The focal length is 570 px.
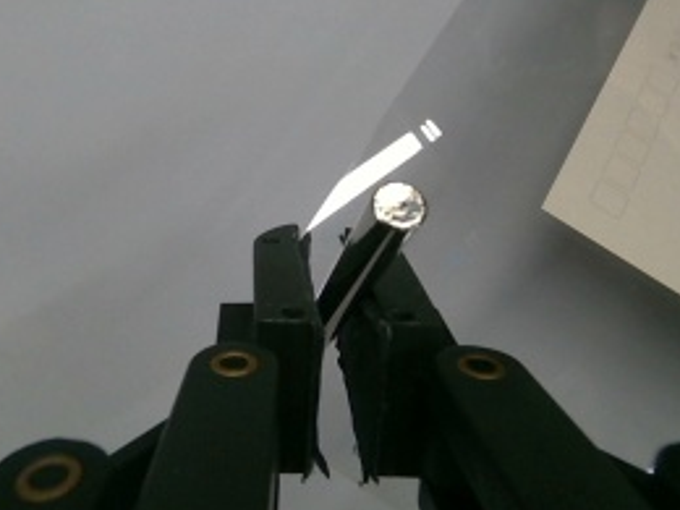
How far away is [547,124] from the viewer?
0.768ft

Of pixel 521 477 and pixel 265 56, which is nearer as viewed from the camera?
pixel 521 477

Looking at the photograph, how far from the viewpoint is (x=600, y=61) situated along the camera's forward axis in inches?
10.17

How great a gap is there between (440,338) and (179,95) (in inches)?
6.77

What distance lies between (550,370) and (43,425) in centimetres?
14.8

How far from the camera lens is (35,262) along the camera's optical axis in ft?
0.561

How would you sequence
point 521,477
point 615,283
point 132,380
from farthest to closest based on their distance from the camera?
point 615,283 > point 132,380 > point 521,477

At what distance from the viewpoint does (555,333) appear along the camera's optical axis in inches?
7.34

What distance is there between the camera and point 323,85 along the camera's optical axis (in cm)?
22.9

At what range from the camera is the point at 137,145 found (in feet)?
0.658

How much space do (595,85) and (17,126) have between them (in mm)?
232

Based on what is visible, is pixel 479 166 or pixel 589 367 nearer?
pixel 589 367

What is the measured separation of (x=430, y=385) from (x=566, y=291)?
5.25 inches

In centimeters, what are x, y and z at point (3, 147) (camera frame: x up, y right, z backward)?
(3.9, -12.2, -19.1)

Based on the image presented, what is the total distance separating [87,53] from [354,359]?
0.639ft

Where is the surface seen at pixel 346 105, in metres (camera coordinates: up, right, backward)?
(0.059, 0.002, -0.225)

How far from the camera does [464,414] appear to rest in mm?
67

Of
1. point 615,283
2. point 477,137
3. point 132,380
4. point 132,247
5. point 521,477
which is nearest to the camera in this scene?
point 521,477

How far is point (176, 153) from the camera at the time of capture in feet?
0.660

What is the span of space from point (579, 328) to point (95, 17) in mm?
224

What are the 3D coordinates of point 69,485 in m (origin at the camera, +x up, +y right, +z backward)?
(-0.023, -0.027, -0.054)

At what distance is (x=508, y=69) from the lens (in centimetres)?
24.8

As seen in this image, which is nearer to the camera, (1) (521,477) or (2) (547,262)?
(1) (521,477)
